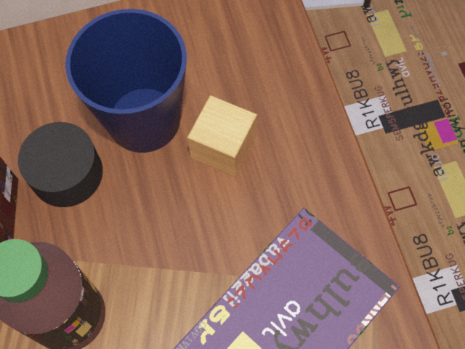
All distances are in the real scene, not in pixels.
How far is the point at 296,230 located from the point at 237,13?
229mm

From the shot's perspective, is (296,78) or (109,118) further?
(296,78)

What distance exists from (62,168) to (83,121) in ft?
0.19

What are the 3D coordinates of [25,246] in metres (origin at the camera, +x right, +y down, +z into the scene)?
(-0.106, 0.037, 0.359)

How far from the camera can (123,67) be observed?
1.646ft

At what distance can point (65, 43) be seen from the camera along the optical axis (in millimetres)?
548

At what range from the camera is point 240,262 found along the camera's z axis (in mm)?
478

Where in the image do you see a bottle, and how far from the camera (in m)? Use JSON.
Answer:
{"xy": [48, 296], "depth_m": 0.370}

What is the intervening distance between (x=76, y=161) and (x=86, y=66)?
0.210ft

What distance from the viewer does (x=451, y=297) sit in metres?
1.32

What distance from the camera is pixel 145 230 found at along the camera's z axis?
48.8cm

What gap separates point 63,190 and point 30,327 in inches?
4.55

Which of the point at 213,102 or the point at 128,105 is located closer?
the point at 213,102

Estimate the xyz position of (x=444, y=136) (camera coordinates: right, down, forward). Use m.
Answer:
(0.438, -0.079, 1.450)

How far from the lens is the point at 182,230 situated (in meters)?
0.49

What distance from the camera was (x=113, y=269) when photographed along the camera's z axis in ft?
1.56

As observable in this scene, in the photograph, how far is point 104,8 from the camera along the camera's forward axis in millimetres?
560

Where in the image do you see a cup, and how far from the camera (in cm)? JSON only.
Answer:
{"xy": [130, 76], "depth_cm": 51.2}

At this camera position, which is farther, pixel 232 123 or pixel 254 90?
pixel 254 90
